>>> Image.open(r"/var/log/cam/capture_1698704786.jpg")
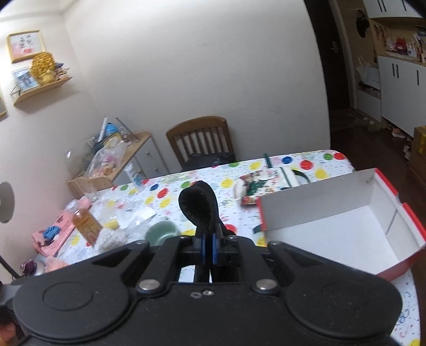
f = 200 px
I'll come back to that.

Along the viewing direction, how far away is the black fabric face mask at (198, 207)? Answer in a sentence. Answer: Seen from the camera, the black fabric face mask at (198, 207) lies at a depth of 12.9 cm.
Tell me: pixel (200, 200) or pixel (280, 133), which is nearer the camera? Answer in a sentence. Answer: Pixel (200, 200) and pixel (280, 133) differ in depth, and the closer of them is pixel (200, 200).
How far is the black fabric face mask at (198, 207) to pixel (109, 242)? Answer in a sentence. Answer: The straight-line distance between the black fabric face mask at (198, 207) and pixel (109, 242) is 17.3 cm.
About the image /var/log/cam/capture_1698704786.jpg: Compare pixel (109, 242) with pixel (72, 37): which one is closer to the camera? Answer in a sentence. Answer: Between pixel (109, 242) and pixel (72, 37), the lens is nearest to pixel (109, 242).
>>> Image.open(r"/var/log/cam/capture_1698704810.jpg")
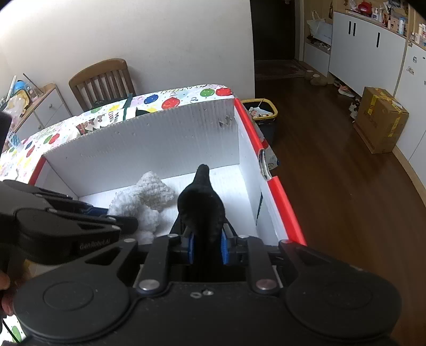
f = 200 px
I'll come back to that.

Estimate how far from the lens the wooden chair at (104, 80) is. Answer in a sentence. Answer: The camera depth at the wooden chair at (104, 80) is 98.3 cm.
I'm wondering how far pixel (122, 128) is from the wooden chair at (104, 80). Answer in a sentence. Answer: The vector from the wooden chair at (104, 80) to pixel (122, 128) has a length of 109.7 cm.
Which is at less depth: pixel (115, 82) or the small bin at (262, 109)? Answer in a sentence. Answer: Comparing pixel (115, 82) with the small bin at (262, 109), the nearer to the camera is pixel (115, 82).
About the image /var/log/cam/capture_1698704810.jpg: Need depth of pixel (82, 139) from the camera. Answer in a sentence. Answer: The camera depth at pixel (82, 139) is 21.2 cm.
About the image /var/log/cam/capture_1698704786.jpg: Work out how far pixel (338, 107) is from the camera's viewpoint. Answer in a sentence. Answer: The camera is separated from pixel (338, 107) by 241.5 cm.
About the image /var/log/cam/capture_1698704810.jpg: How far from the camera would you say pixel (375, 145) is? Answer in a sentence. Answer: The photo places pixel (375, 145) at a depth of 110.2 cm.
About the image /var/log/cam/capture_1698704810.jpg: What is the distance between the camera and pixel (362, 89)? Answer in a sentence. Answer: Pixel (362, 89) has a depth from the camera of 130.7 cm.
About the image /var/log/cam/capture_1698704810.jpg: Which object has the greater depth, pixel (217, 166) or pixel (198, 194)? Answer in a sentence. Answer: Between pixel (217, 166) and pixel (198, 194), the object deeper in the scene is pixel (217, 166).
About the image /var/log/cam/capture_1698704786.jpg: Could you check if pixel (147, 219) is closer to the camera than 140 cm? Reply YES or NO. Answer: YES
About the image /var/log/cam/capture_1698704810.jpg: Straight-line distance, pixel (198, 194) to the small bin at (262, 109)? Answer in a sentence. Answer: The Euclidean distance from pixel (198, 194) to the small bin at (262, 109) measures 124.7 cm.
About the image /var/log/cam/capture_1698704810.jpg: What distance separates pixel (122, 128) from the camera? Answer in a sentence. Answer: The range from the camera to pixel (122, 128) is 21.3 cm.
